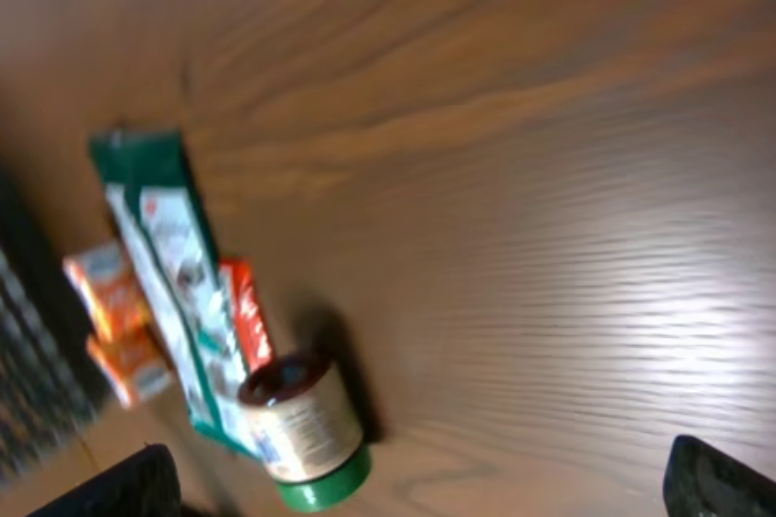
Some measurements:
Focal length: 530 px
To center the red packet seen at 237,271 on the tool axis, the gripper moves 0.126 m to the left and 0.072 m down.
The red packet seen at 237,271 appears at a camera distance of 0.378 m.
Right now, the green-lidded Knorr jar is 0.242 m from the gripper tips.
